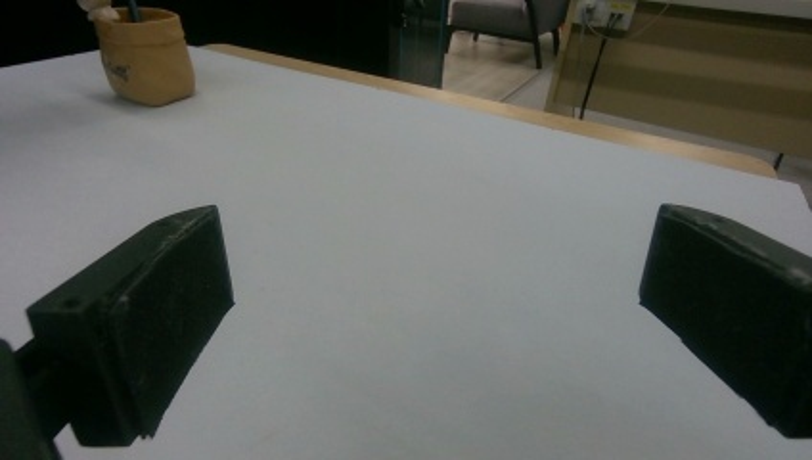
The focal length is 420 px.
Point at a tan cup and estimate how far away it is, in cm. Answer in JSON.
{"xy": [142, 46], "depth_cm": 38.1}
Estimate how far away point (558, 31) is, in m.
3.673
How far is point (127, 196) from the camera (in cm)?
28.3
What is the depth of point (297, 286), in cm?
22.0
